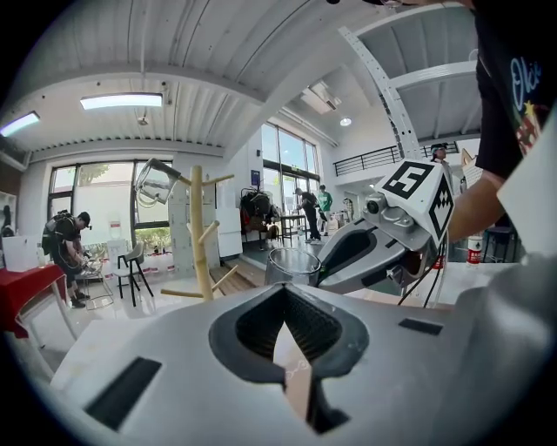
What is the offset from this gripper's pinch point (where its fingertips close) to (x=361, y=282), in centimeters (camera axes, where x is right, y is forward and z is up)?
(7.6, 0.7, -1.3)

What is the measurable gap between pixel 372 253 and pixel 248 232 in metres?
3.081

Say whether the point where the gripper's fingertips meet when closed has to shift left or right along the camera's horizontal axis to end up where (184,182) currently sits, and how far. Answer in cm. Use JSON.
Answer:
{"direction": "left", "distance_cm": 16.3}

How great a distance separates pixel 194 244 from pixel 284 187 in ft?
15.971

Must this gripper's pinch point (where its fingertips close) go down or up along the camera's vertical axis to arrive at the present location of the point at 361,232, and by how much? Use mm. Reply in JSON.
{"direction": "up", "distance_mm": 37}

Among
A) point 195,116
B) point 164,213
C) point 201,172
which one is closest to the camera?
point 201,172

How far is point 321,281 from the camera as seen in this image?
0.133 m

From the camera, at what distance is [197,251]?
185 millimetres

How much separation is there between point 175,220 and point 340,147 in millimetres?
7584

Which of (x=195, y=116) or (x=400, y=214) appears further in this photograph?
(x=195, y=116)

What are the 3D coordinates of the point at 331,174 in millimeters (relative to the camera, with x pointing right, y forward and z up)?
(2639, 6525, 2369)

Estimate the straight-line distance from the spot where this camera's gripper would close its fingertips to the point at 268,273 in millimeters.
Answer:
28

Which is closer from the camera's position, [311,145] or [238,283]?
[238,283]

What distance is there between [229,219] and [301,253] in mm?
2750

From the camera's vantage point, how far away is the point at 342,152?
613.0cm

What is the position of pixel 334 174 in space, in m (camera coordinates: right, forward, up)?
(2.936, 6.751, 2.464)

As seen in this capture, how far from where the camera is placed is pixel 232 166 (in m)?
3.260

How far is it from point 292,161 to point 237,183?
9.480ft

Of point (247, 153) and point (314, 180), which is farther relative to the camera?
point (314, 180)

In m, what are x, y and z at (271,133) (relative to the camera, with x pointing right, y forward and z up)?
(-0.356, 4.524, 3.290)

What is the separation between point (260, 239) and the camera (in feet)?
9.884

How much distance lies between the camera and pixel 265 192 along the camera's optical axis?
3697mm

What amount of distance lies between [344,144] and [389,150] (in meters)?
2.297

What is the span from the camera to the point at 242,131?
2163 mm

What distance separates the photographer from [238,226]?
2784 mm

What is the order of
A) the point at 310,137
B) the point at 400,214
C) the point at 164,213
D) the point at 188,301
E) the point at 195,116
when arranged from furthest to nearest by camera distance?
the point at 310,137, the point at 164,213, the point at 195,116, the point at 188,301, the point at 400,214

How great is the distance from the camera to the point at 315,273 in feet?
0.406
